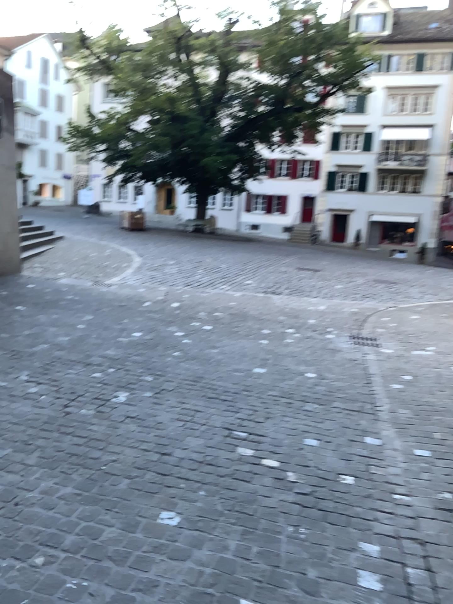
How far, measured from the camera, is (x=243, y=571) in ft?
6.48

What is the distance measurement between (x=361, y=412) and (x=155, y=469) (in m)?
1.81

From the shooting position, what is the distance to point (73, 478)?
2.54 m

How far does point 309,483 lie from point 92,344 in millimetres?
2786

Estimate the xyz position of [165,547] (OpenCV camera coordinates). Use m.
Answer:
(-0.25, 1.04, 2.09)

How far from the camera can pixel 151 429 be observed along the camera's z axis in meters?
3.19

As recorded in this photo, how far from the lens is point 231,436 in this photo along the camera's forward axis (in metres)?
3.21

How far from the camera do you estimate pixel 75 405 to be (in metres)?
3.45

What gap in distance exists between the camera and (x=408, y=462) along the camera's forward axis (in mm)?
3096

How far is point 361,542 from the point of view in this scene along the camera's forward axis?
227 centimetres

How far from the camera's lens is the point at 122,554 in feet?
6.63

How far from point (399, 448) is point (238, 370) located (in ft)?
5.30

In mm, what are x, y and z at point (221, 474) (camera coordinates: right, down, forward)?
(-21, 961, 2725)

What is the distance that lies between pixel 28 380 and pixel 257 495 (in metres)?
2.16

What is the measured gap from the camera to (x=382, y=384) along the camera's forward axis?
457 cm

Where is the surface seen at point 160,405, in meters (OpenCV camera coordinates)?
(-0.46, 0.78, 3.60)

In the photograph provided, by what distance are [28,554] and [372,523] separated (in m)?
1.54
